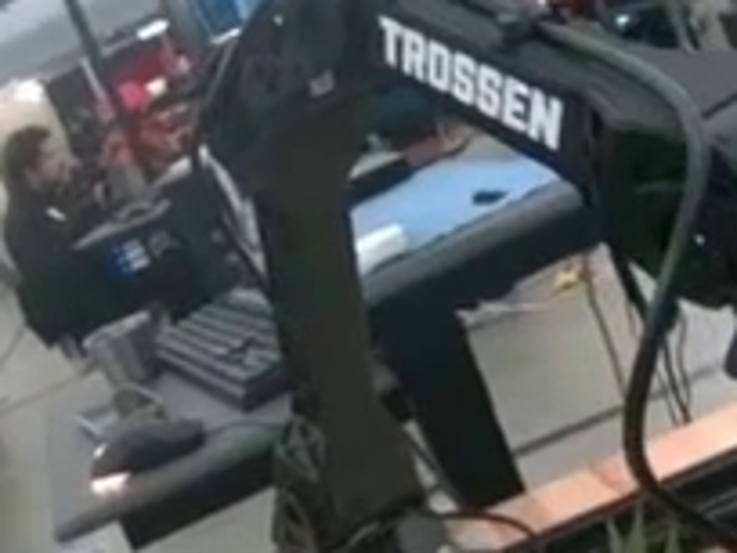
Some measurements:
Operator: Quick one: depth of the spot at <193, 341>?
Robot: 142.5 cm.
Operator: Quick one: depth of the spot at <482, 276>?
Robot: 113.7 cm.
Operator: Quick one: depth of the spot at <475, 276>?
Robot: 113.5 cm.
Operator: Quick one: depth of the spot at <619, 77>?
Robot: 41.2 cm.
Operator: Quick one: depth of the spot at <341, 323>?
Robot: 64.4 cm.
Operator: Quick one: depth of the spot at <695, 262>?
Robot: 38.0 cm.
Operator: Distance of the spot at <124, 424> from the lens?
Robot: 117.2 cm.
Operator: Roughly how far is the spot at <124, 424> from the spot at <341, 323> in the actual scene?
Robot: 59.0 cm.
